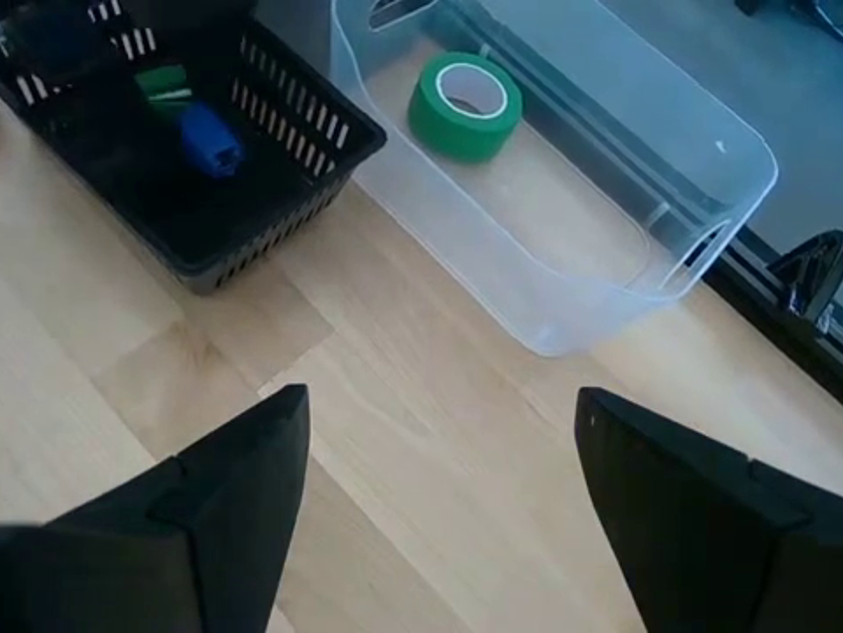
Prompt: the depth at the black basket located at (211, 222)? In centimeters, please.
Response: approx. 27.6 cm

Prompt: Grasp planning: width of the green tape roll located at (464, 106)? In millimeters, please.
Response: approx. 59 mm

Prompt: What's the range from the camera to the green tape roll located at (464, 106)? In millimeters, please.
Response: approx. 338 mm

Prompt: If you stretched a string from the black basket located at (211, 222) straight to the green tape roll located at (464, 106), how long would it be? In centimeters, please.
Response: approx. 16.4 cm

